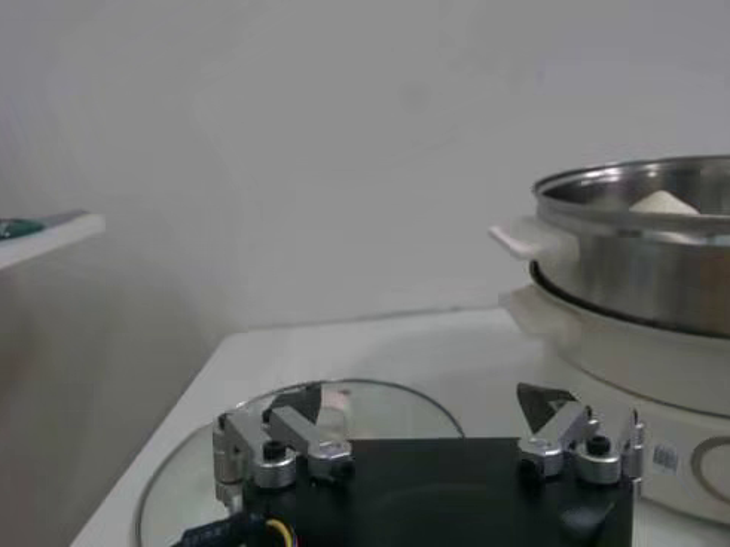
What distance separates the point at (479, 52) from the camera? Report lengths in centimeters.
About 63.2 centimeters.
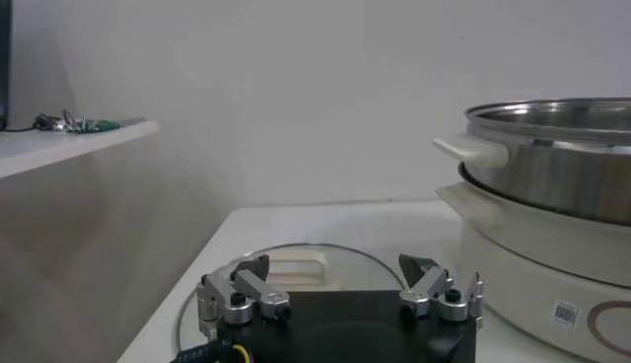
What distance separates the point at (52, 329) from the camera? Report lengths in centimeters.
About 87.6 centimeters.
